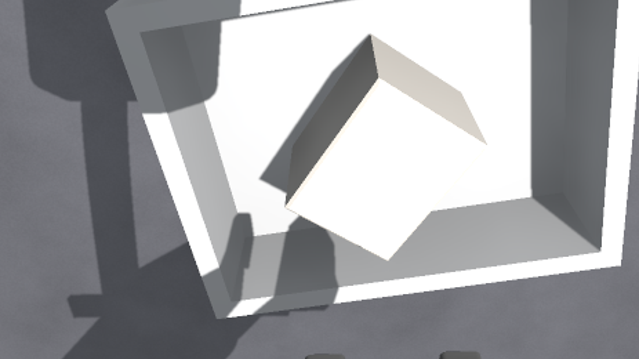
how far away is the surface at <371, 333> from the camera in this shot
26.4 centimeters

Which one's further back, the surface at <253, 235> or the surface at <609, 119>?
the surface at <253, 235>

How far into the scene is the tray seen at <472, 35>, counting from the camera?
18.9 centimeters

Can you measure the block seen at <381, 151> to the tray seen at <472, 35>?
5.7 centimeters

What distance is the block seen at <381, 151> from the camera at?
16.5 centimeters

